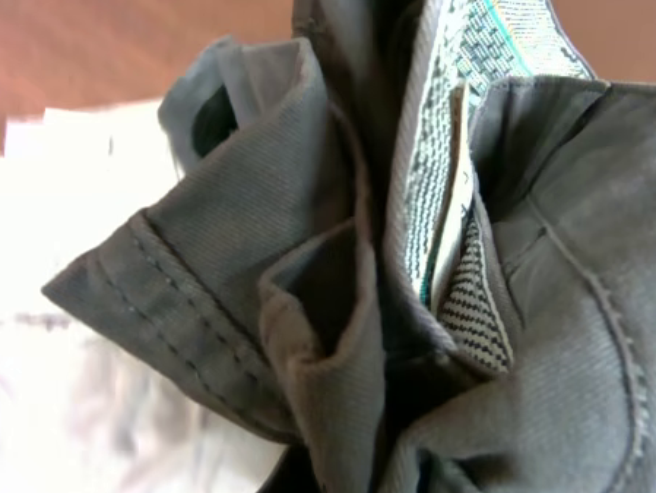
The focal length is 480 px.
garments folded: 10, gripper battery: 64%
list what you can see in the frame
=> Bunched grey-brown stitched cloth, a patterned black-and-white lining, a blurry white area and a reddish-brown surface behind.
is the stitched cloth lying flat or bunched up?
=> It's bunched up and creased.
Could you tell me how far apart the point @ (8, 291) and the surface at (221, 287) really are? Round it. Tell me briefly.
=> Roughly 12 in.
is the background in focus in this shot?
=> No, the background is blurry.
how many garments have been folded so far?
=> 10 garments have been folded so far.
